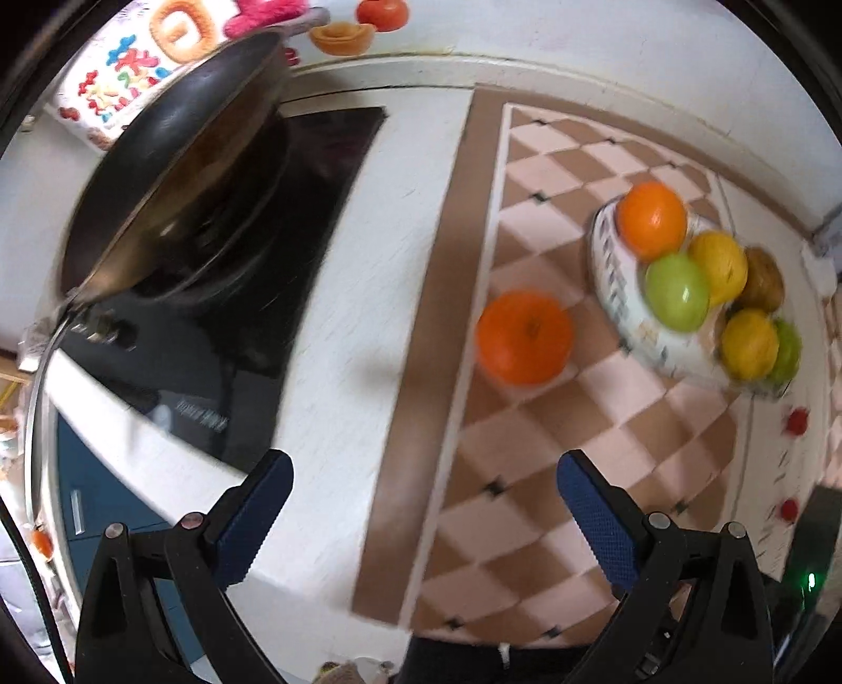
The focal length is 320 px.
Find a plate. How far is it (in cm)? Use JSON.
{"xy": [677, 354], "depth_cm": 19.5}
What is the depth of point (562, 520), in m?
0.20
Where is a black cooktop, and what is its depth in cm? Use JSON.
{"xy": [206, 364], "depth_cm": 24.9}
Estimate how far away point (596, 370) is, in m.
0.21
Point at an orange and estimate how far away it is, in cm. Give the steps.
Position in the image: (524, 333)
Opposite edges: (524, 290), (524, 384)
Size in the image = 384 − 290 = 94 px
Physical size ≈ 5.7 cm
Distance from the camera = focal length × physical size / size in the image = 320 × 5.7 / 94 = 19.4 cm
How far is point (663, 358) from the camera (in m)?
0.19
